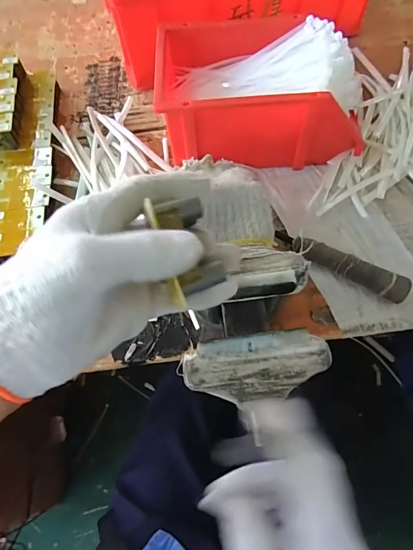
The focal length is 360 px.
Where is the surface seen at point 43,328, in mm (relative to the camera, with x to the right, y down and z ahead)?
(-78, 25, 173)

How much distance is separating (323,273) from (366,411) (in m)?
0.859

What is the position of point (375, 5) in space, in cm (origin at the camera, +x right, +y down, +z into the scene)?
(30.3, -48.4, 65.4)

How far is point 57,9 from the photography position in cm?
69.1

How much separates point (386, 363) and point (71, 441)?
989 millimetres

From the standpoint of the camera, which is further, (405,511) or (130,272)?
(405,511)

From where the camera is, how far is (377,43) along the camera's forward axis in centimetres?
60.9

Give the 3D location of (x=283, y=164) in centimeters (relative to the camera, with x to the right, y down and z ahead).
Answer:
(10.3, -14.7, 48.3)

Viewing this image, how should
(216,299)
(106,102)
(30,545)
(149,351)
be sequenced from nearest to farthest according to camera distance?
(216,299)
(149,351)
(106,102)
(30,545)

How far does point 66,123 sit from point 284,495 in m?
0.555

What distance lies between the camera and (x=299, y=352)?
10.32 inches

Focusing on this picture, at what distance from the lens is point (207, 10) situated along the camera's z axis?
1.680ft

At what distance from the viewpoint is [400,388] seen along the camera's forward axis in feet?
3.639

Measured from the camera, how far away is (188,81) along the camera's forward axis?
1.611 feet

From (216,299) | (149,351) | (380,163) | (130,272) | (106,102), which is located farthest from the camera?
(106,102)

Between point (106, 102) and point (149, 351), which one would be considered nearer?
point (149, 351)

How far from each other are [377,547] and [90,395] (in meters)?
0.897

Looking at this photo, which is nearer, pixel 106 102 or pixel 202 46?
pixel 202 46

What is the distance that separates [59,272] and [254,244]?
0.600ft

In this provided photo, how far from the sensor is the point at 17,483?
2.408ft

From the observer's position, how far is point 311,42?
17.16 inches

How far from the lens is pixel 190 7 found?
1.645 feet

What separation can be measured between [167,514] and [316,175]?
461 mm
